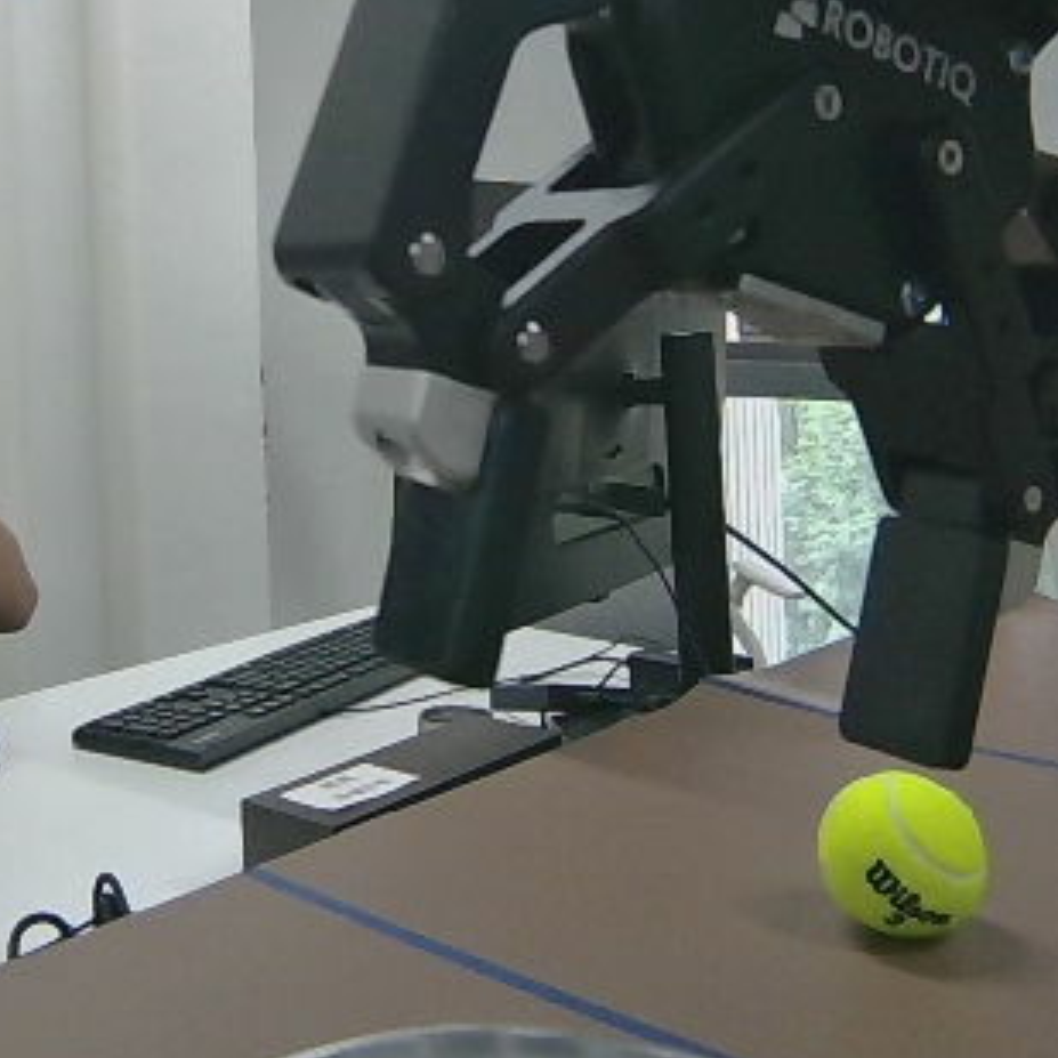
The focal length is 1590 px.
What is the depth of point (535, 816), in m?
0.832
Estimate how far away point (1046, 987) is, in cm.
62.6
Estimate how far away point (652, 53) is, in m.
0.208
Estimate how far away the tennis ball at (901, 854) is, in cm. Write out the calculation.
Actual size ≈ 6.6 cm
Edges: (820, 854), (984, 854)
Size in the image = 984 - 820 = 164 px
Distance from the camera = focal length * actual size / size in the image = 1590 * 6.6 / 164 = 64.0 cm
